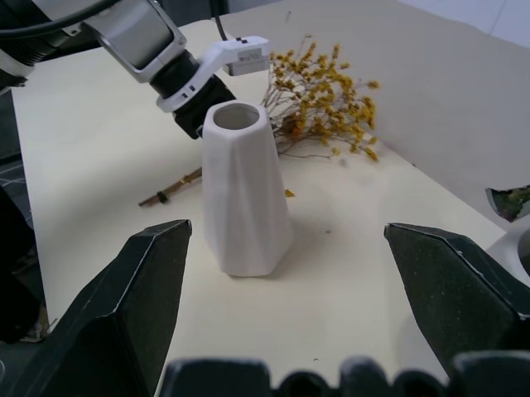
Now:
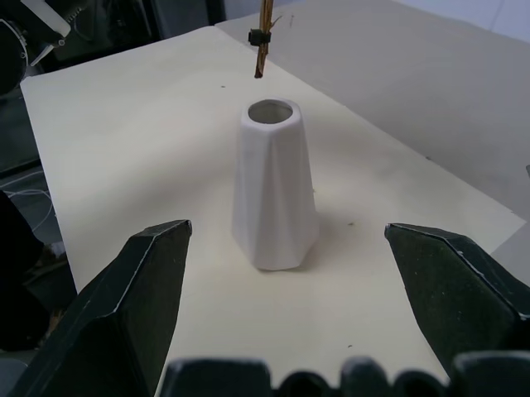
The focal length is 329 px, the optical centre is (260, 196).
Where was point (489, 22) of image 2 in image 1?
[489, 25]
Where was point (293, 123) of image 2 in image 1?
[259, 128]
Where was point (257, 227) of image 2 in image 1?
[226, 233]
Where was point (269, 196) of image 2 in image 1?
[236, 203]
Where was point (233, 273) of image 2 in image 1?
[203, 277]
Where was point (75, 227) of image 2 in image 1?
[49, 224]
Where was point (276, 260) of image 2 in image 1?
[246, 267]
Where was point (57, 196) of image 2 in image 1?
[34, 191]
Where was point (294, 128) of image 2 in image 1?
[260, 133]
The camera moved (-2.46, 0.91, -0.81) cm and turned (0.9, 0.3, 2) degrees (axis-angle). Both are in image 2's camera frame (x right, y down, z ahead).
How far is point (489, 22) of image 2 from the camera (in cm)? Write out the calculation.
Match in image 1: (489, 25)
Lens distortion: small
Corrected for the turn = (489, 25) rotated by (-0.9, -0.3, -2) degrees = (479, 24)
Disparity in x = 479 - 489 = -10 px
Pixels from centre = 479 - 260 = 219 px
Depth = (focal length * move right - pixels from centre * move ahead) / disparity = (329 * (-2.46) - 219 * (-0.81)) / (-10) = (-809.34 - (-177.39)) / (-10) = -631.95 / (-10) = 63.2 cm
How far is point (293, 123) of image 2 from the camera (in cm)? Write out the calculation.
Match in image 1: (259, 128)
Lens distortion: small
Corrected for the turn = (259, 128) rotated by (-0.9, -0.3, -2) degrees = (255, 133)
Disparity in x = 255 - 293 = -38 px
Pixels from centre = 255 - 260 = -5 px
Depth = (focal length * move right - pixels from centre * move ahead) / disparity = (329 * (-2.46) - (-5) * (-0.81)) / (-38) = (-809.34 - 4.05) / (-38) = -813.39 / (-38) = 21.4 cm
